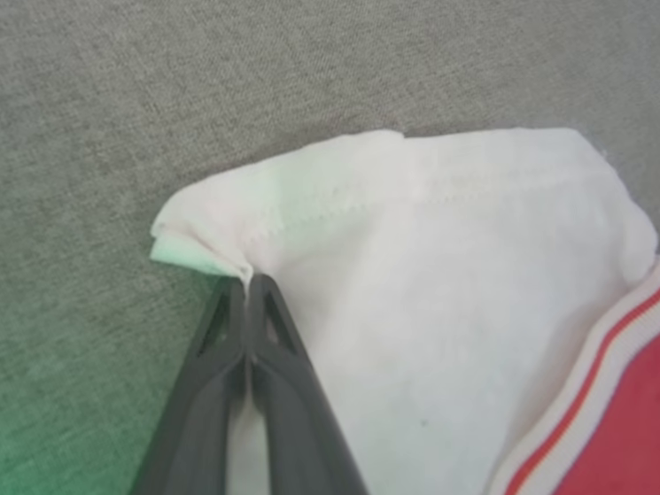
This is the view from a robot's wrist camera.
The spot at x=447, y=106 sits 0.151 metres from the camera.
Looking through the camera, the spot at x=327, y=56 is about 0.134 metres away.
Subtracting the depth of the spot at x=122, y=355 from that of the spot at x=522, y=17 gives 0.078 metres.
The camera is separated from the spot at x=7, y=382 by 0.084 metres.
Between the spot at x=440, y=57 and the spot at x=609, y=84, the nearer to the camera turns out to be the spot at x=440, y=57.
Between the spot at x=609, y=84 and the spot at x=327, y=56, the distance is 0.123 metres.
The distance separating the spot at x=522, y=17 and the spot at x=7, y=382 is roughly 0.205 metres.
